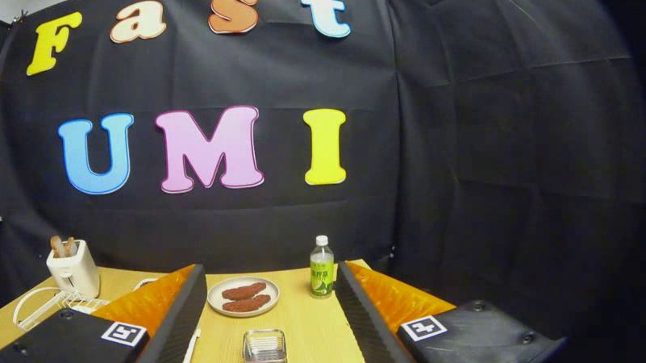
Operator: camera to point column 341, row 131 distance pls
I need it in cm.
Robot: about 94.5 cm
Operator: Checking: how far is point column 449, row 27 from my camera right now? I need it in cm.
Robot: about 73.4 cm
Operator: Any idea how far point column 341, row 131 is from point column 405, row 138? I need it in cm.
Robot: about 29.3 cm
